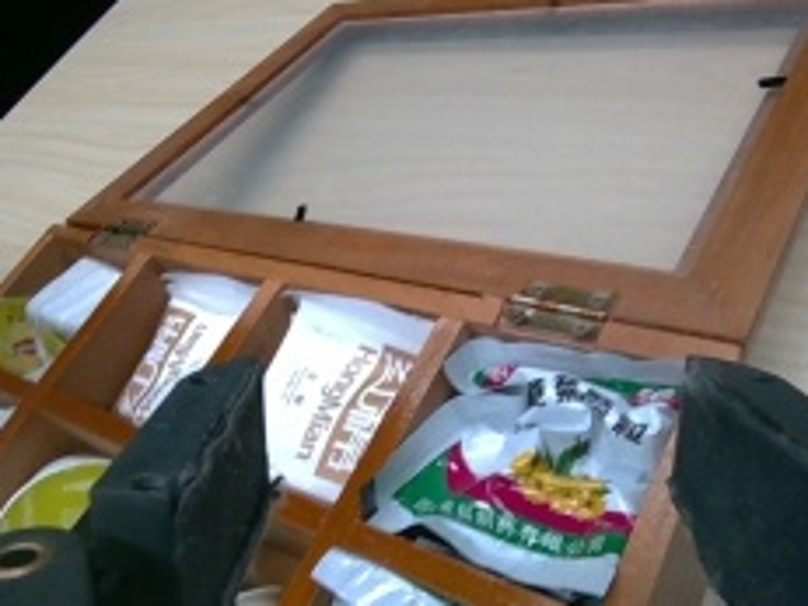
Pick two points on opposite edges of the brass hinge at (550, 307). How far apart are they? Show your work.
True span ~ 2.5 cm
Edges: (507, 301), (608, 317)
Apparent span = sqrt((608 - 507)**2 + (317 - 301)**2) = 102 px
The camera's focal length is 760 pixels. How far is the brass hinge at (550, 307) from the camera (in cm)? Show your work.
Depth = focal length * true span / apparent span = 760 * 2.5 / 102 = 18.6 cm
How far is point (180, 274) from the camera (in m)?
0.256
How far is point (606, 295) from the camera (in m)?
0.179
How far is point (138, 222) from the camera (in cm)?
28.0
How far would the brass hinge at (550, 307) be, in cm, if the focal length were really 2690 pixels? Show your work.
Depth = focal length * true span / apparent span = 2690 * 2.5 / 102 = 65.9 cm
